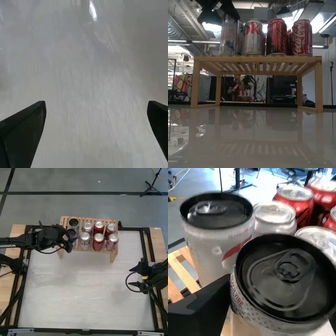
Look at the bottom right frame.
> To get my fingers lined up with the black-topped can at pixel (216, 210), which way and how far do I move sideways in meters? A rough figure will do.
0.04 to the left
